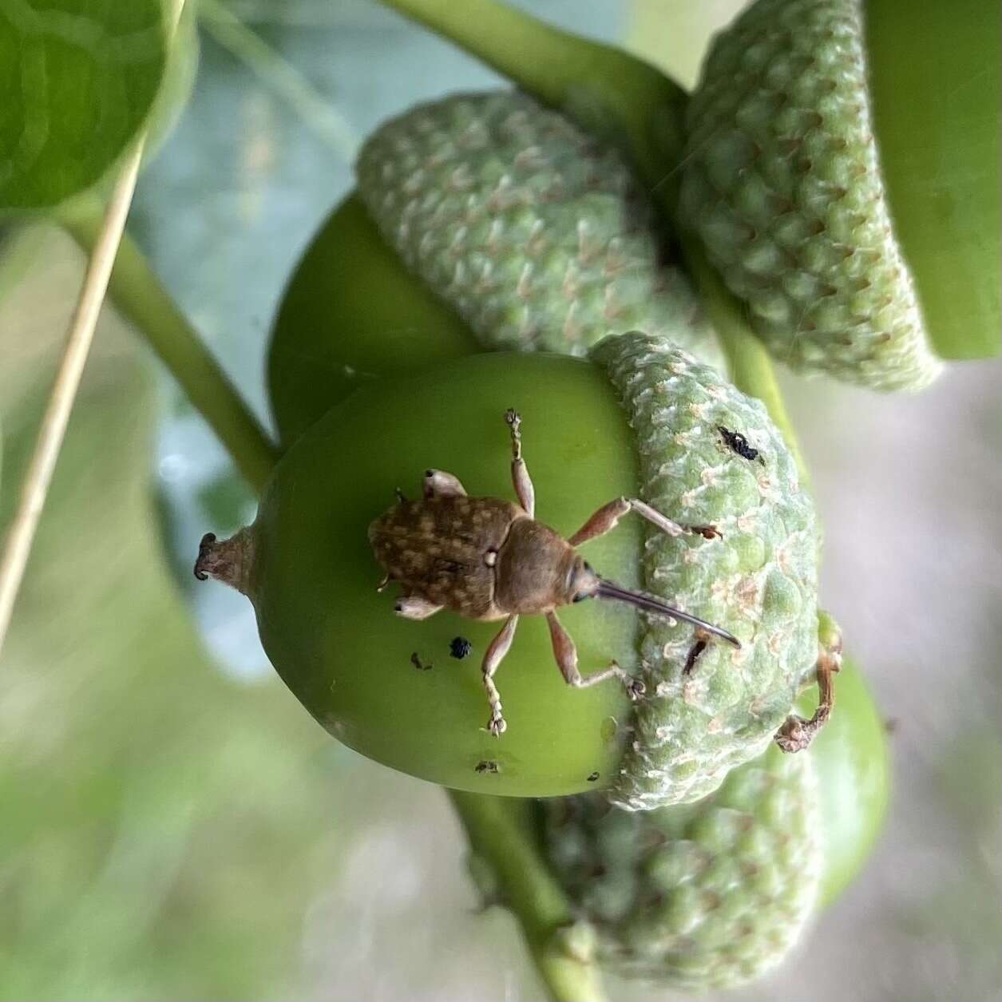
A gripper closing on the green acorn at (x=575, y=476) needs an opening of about 1.7 centimetres.
